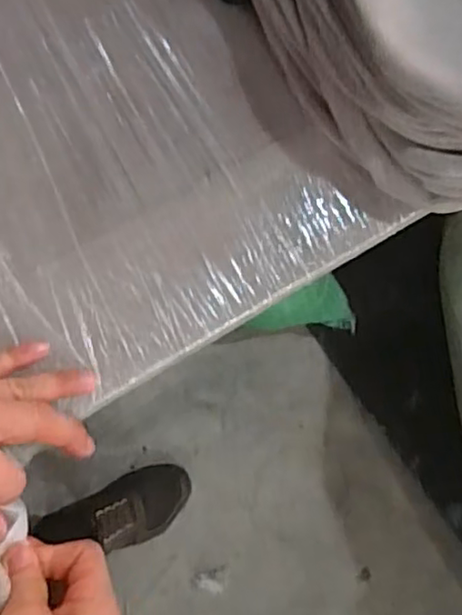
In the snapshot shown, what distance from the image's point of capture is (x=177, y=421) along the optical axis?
1.211m

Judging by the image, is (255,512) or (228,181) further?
(255,512)

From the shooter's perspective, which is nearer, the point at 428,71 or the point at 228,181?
the point at 428,71

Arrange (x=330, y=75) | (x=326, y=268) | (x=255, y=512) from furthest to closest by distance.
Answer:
(x=255, y=512), (x=326, y=268), (x=330, y=75)

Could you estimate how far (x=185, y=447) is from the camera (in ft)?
3.918

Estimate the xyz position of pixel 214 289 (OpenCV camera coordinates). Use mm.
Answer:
(-13, -16, 480)

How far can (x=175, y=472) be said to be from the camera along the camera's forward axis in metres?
1.169

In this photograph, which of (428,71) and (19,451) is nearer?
(428,71)

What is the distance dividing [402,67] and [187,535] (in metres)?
0.943

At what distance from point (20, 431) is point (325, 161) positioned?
28.9 cm

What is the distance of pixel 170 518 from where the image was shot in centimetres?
113.6

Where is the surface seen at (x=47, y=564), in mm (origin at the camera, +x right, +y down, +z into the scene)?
(-115, 158, 418)

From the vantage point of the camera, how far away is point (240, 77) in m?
0.502

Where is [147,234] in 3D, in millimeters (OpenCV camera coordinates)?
(-63, -57, 474)

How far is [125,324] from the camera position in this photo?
1.521ft

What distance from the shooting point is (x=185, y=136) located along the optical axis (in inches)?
18.39

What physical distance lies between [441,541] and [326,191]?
91.9cm

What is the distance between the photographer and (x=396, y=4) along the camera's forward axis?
1.343 feet

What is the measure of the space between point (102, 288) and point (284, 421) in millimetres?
774

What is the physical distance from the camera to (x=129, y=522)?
109.1cm

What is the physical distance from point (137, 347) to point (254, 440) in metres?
0.757

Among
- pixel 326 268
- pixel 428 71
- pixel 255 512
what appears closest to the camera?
pixel 428 71

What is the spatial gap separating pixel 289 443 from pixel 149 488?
262 millimetres
